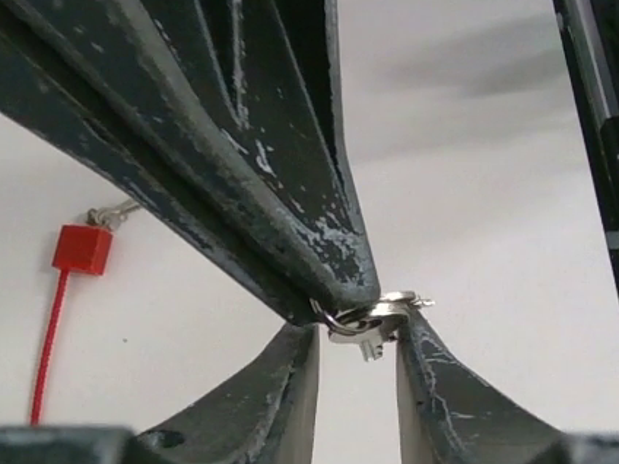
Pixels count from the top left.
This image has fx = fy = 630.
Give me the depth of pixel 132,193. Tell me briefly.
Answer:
The range from the camera to pixel 132,193 is 98 mm.
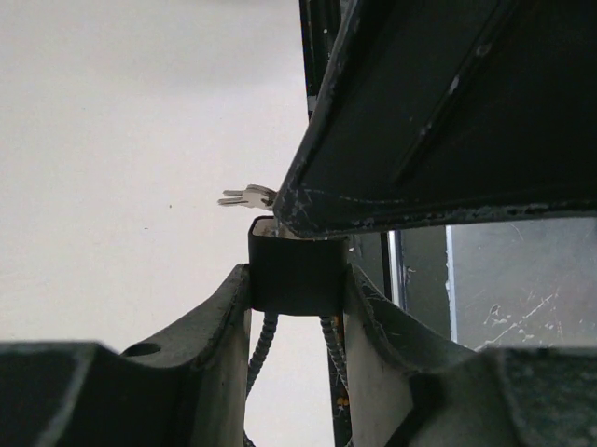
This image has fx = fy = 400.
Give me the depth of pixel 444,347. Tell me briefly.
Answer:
The range from the camera to pixel 444,347 is 75 mm.
